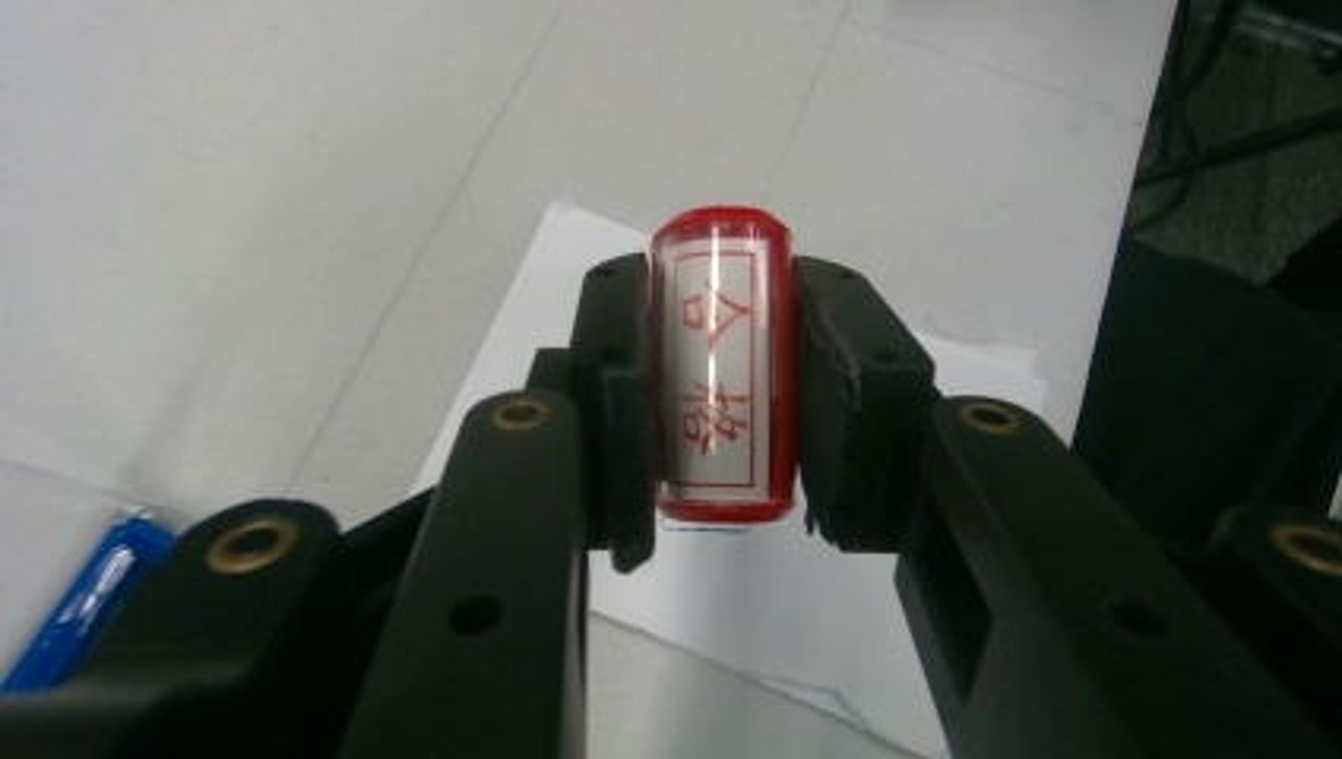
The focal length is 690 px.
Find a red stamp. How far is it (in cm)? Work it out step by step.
Location: (723, 381)
Edges: (721, 207), (721, 520)
Apparent size = 520 - 207 = 313 px
Real size ~ 4.6 cm
Depth = focal length * real size / apparent size = 690 * 4.6 / 313 = 10.1 cm
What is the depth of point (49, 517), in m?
0.187
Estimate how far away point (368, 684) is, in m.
0.048
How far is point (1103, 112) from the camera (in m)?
0.230
